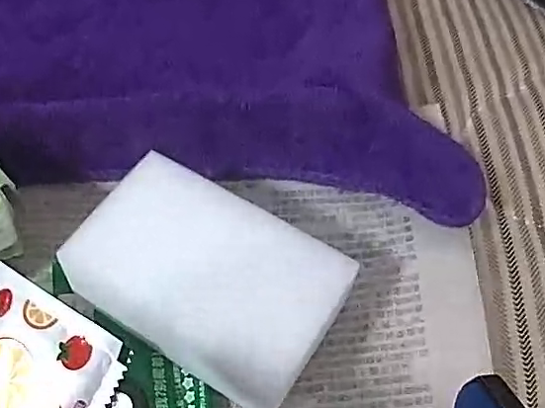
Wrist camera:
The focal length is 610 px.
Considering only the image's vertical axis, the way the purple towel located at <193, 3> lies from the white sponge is up.
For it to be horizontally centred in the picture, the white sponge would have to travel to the right.
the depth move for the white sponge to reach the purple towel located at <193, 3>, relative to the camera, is farther
